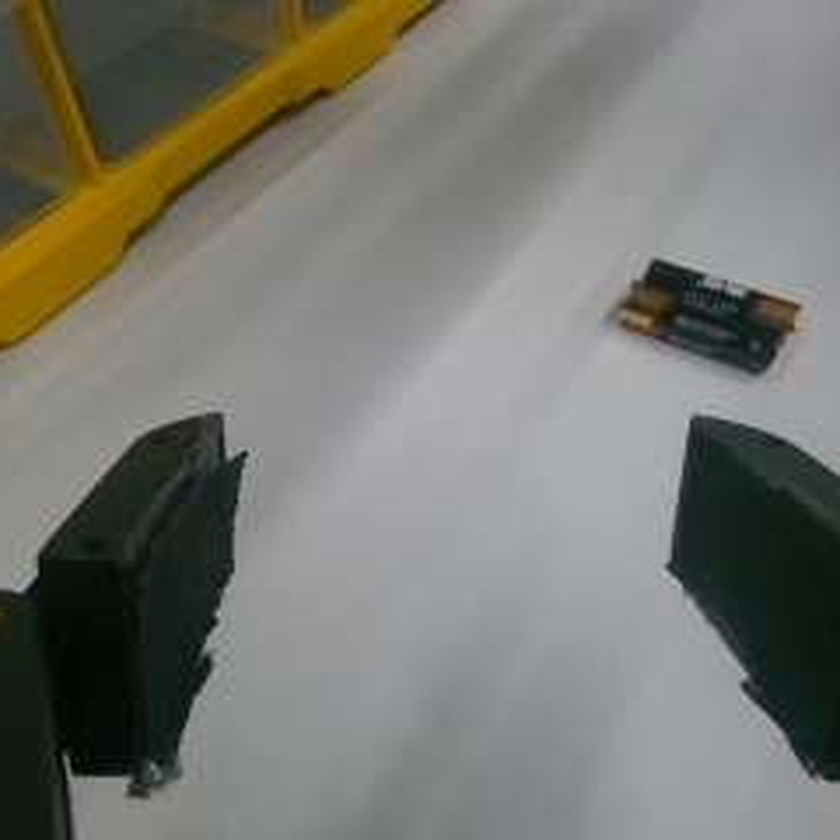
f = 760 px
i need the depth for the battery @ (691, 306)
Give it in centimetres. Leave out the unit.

24.7

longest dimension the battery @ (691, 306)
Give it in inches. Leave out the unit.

1.9

